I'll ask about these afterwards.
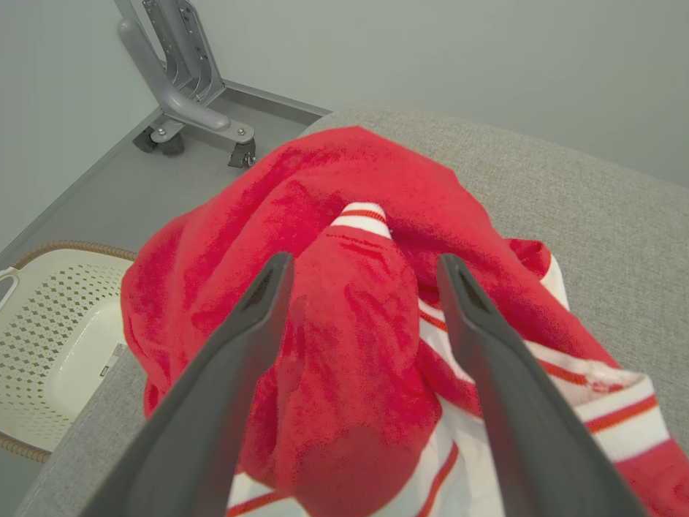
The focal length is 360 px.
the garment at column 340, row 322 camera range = 10.6 centimeters
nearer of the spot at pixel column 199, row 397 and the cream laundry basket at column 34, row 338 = the spot at pixel column 199, row 397
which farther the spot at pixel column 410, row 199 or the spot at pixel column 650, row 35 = the spot at pixel column 650, row 35
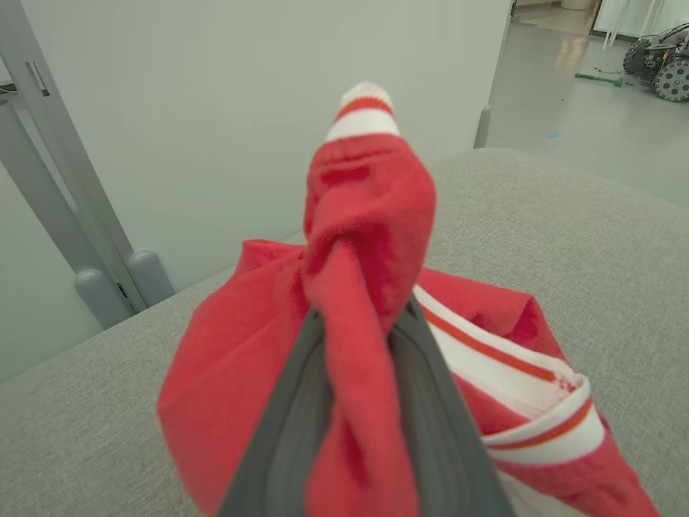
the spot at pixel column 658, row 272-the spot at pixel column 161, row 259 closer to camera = the spot at pixel column 658, row 272
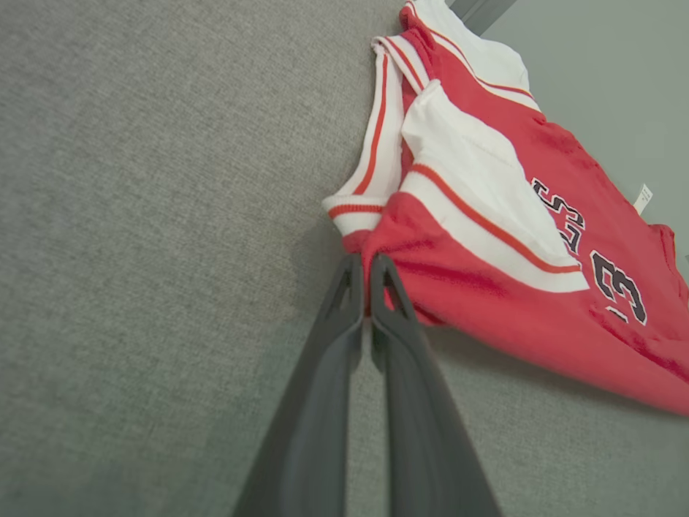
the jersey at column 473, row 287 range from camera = 15.2 centimeters
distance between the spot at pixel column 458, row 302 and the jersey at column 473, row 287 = 1.3 centimeters
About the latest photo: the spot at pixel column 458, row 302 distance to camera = 14.4 centimeters
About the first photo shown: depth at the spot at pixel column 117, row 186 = 68.7 centimeters
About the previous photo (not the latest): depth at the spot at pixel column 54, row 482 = 18.9 centimeters
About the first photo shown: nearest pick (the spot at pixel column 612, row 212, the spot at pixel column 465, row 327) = the spot at pixel column 465, row 327
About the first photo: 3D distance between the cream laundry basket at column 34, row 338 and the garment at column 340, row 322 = 60.9 centimeters
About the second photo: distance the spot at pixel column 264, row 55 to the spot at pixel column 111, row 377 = 46.2 centimeters
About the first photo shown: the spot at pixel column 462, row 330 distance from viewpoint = 8.4 centimeters
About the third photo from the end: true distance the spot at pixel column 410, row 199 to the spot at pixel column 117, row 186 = 72.8 centimeters
